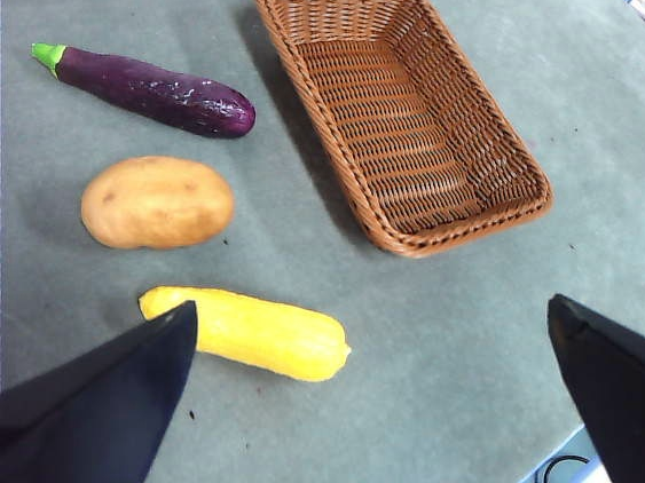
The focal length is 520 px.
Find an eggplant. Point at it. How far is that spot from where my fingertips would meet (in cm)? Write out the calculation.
Where the fingertips would meet: pixel (375, 314), depth ~ 13.3 cm
Eggplant: pixel (199, 105), depth ~ 40.6 cm
Ahead = object depth - fingertip depth = 40.6 - 13.3 = 27.3 cm
Right of the fingertips ~ -13.6 cm
Down from the fingertips ~ -10.7 cm
Total distance = sqrt(ahead**2 + right**2 + down**2) = sqrt(27.3**2 + (-13.6)**2 + (-10.7)**2) = 32.3 cm
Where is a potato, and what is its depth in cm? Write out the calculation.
Pixel: (149, 202)
Edge pixels: (157, 156), (157, 247)
Size in the image = 247 - 156 = 91 px
Actual size ~ 6.1 cm
Distance = focal length * actual size / size in the image = 520 * 6.1 / 91 = 34.9 cm
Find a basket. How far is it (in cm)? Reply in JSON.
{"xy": [437, 173], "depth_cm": 50.6}
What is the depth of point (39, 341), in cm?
31.1
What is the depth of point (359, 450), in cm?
35.0
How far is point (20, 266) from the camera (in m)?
0.329
